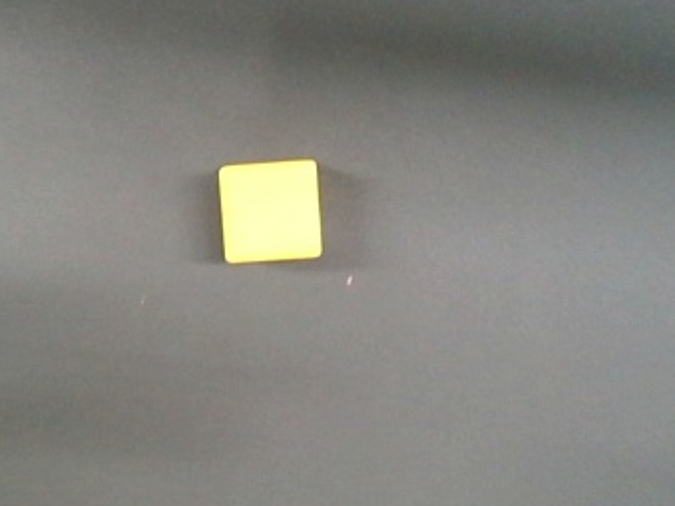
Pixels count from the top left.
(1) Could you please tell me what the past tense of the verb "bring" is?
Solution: The past tense of "bring" is "brought".
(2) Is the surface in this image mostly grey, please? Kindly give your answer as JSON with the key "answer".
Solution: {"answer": "yes"}
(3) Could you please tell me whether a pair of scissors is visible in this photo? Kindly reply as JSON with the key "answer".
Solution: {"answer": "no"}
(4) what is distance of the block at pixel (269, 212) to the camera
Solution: Around 40.1 centimetres
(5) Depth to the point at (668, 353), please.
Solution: Around 47.9 centimetres
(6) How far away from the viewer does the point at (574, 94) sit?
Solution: Around 45.6 centimetres
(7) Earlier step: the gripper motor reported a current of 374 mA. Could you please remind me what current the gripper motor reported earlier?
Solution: 374 mA
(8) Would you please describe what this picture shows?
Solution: A yellow, square-looking block with rounded corners sits on a plain grey surface with a couple of tiny specks on it.
